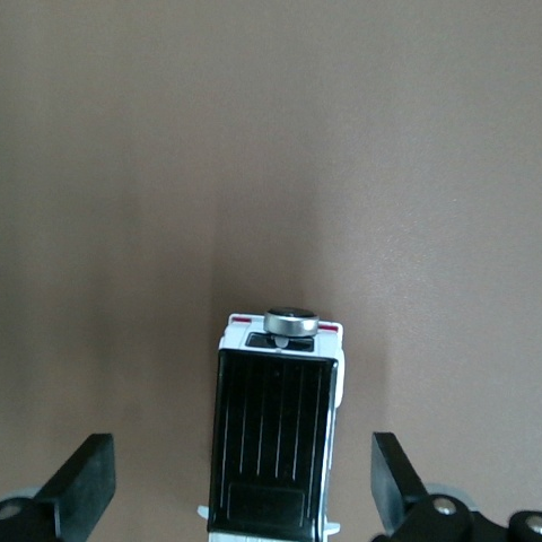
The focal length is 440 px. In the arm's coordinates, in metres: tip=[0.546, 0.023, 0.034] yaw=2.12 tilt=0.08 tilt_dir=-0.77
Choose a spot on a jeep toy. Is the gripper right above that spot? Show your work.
Jeep toy: pixel (274, 442)
Where the gripper would land: (243, 441)
Gap right in the image ≈ 0.014 m
Gap up in the image ≈ 0.007 m
Image right, in the arm's axes = (cos(yaw), sin(yaw)) = (cos(2.12), sin(2.12)) = (-0.522, 0.853)
Image up, in the arm's axes = (-sin(yaw), cos(yaw)) = (-0.853, -0.522)
Move = gap right × image right + gap up × image up = 0.014 × (-0.522, 0.853) + 0.007 × (-0.853, -0.522) = (-0.013, 0.008) m
New position = tip + move = (0.546, 0.023) + (-0.013, 0.008) = (0.533, 0.031) m
Distance to move = √((-0.013)² + 0.008²) = 0.015 m
Lined up (within 0.02 m)? 0.015 < 0.02, so yes
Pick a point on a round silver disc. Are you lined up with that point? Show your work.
Round silver disc: pixel (291, 323)
Where the gripper would land: (243, 441)
Gap right in the image ≈ 0.019 m
Gap up in the image ≈ 0.045 m
Image right, in the arm's axes = (cos(yaw), sin(yaw)) = (cos(2.12), sin(2.12)) = (-0.522, 0.853)
Image up, in the arm's axes = (-sin(yaw), cos(yaw)) = (-0.853, -0.522)
Move = gap right × image right + gap up × image up = 0.019 × (-0.522, 0.853) + 0.045 × (-0.853, -0.522) = (-0.048, -0.007) m
New position = tip + move = (0.546, 0.023) + (-0.048, -0.007) = (0.498, 0.016) m
Distance to move = √((-0.048)² + (-0.007)²) = 0.049 m
Lined up (within 0.02 m)? 0.049 ≥ 0.02, so no
